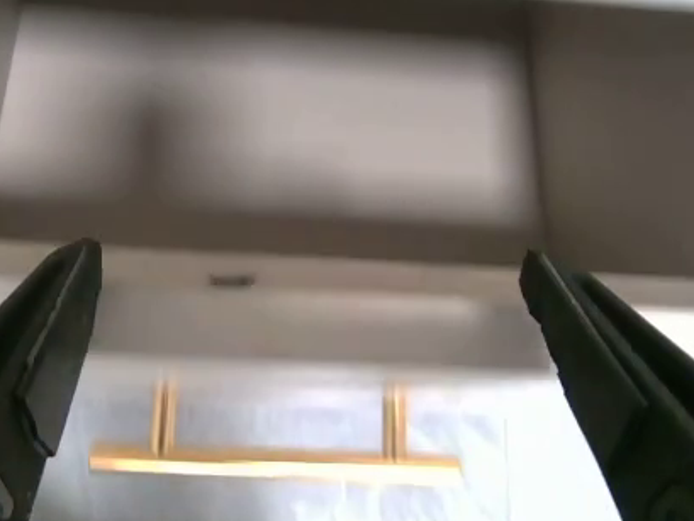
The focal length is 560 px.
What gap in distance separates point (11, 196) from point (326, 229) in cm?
18.6

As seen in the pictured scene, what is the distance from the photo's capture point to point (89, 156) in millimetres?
319

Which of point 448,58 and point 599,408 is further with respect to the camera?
point 448,58

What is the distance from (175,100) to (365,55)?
12.7cm

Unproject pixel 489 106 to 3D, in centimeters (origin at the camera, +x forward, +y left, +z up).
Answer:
(37.7, -9.1, 10.0)

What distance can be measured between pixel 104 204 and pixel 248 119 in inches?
4.02

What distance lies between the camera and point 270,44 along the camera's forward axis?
0.361 m

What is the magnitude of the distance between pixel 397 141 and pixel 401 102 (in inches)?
1.10

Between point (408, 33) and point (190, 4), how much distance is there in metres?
0.145

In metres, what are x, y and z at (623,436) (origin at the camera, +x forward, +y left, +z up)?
(0.100, -0.047, -0.030)

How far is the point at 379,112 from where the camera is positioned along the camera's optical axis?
1.184ft

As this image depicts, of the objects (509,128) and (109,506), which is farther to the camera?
(109,506)

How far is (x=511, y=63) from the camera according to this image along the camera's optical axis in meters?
0.389

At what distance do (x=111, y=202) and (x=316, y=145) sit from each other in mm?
129

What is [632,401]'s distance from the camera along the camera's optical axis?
9.8 cm

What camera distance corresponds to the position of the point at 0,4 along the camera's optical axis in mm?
301

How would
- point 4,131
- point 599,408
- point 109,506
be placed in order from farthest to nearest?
point 109,506 > point 4,131 > point 599,408

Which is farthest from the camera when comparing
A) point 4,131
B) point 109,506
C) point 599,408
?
point 109,506

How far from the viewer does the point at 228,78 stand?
349 millimetres

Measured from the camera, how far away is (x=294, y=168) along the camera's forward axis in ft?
1.111

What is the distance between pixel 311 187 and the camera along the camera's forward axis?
0.338 m

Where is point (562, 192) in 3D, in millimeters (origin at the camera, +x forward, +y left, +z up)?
(344, -124, 39)

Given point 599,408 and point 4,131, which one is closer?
point 599,408
